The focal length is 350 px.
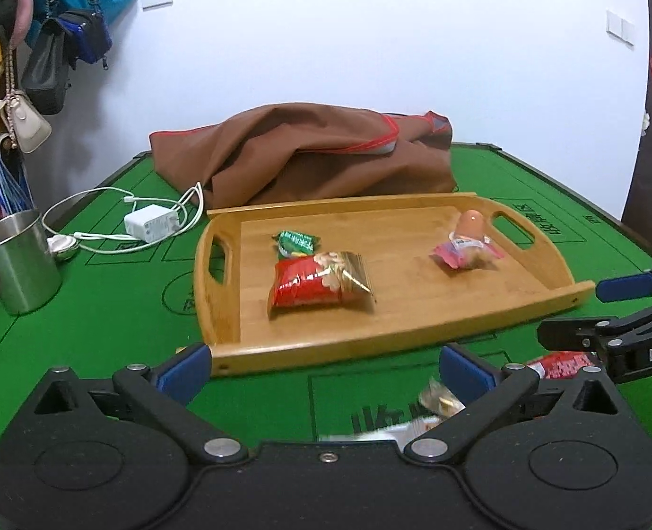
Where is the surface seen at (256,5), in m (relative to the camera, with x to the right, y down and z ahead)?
(-0.172, -0.639, 0.688)

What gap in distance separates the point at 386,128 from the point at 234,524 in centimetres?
51.4

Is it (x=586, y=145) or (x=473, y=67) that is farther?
(x=586, y=145)

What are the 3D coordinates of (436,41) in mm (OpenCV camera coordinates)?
(293, -591, 766)

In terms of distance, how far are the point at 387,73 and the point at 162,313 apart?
0.81 m

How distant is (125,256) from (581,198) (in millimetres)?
797

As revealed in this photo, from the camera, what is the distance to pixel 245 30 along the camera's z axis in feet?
2.37

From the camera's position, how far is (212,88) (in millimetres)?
789

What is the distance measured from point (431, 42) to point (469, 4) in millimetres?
175

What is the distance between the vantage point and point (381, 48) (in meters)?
0.77

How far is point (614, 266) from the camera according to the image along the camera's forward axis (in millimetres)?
366

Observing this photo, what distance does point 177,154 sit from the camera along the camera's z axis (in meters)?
0.60

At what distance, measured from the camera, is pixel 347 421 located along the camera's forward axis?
0.686 ft

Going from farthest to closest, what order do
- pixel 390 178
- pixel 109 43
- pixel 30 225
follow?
1. pixel 109 43
2. pixel 390 178
3. pixel 30 225

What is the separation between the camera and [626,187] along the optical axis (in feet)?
3.38

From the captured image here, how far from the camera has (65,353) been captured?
0.799ft

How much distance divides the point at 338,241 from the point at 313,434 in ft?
0.76

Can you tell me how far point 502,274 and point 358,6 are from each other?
76.4 centimetres

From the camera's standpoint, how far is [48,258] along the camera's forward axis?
30.7cm

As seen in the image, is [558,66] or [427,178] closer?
[427,178]

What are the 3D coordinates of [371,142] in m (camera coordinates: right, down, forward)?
(0.058, -0.158, 0.434)

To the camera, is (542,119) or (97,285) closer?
(97,285)

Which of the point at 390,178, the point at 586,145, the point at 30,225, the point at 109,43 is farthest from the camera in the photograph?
the point at 586,145
